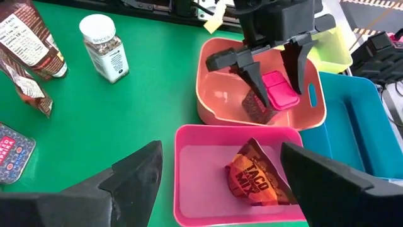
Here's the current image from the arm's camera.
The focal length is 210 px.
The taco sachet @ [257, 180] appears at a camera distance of 25.4 centimetres.
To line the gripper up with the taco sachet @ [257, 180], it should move 5.6 centimetres right and 10.9 centimetres down.
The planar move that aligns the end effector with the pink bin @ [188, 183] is 3.4 centimetres left and 15.1 centimetres down.
